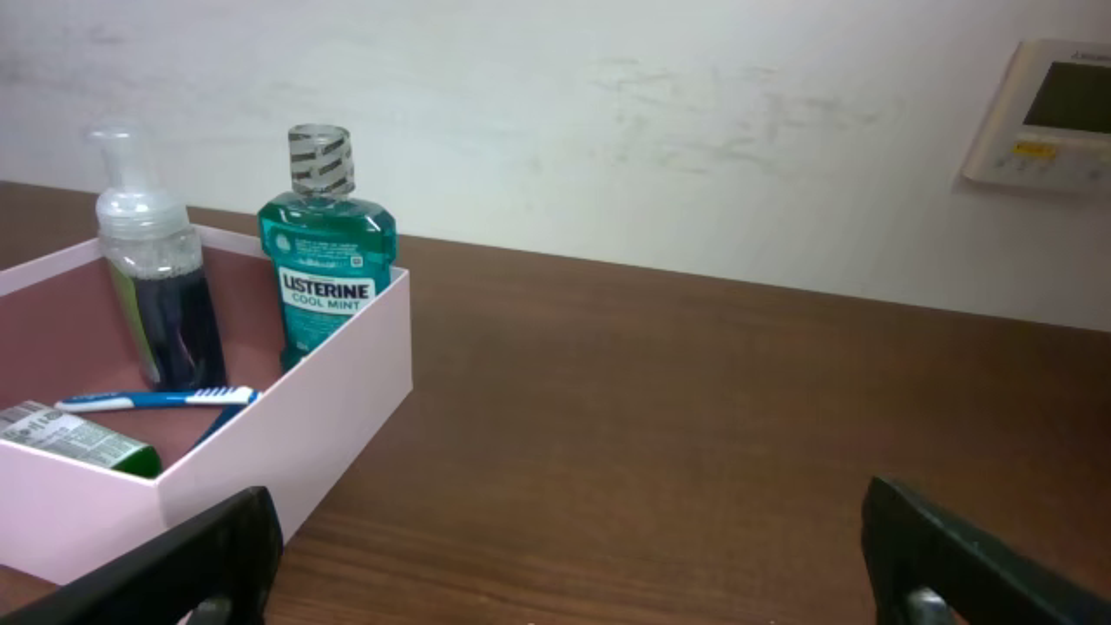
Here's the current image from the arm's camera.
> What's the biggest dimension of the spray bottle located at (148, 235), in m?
approximately 0.158m
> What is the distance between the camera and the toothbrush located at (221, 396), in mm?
approximately 345mm
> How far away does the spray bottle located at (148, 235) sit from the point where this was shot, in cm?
approximately 30.8cm
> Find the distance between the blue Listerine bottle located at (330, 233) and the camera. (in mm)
approximately 310mm
